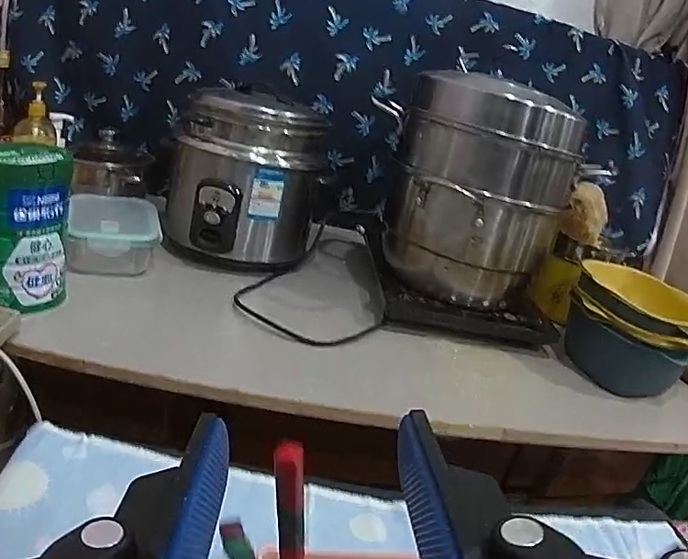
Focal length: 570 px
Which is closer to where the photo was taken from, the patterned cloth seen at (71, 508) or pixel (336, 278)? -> The patterned cloth seen at (71, 508).
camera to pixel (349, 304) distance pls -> 84.4 centimeters.
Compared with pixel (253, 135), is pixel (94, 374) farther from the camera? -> Nope.
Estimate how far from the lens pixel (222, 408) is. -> 59.6 centimeters.
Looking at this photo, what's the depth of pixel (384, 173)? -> 111.9 centimeters.
